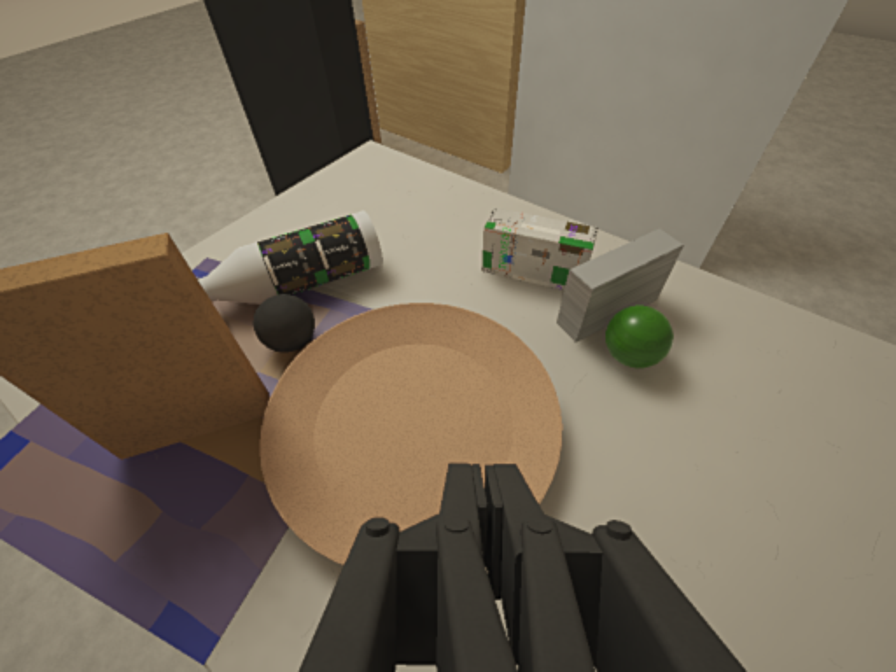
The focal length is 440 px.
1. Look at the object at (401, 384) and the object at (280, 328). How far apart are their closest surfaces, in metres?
0.008
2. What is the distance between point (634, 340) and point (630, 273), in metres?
0.063
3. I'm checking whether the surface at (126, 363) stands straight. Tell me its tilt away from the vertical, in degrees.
0
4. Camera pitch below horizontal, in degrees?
51
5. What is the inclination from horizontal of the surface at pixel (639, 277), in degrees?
89
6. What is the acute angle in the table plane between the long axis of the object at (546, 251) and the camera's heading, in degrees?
68
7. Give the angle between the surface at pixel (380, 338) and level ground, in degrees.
26
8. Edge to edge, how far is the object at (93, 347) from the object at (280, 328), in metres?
0.034
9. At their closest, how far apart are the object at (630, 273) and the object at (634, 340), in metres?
0.010
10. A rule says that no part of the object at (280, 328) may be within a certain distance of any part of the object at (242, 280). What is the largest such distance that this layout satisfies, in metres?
0.020
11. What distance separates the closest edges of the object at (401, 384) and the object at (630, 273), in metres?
0.057
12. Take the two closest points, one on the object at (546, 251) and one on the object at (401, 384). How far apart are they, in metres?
0.083
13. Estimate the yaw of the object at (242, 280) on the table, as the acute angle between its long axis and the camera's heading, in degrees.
66
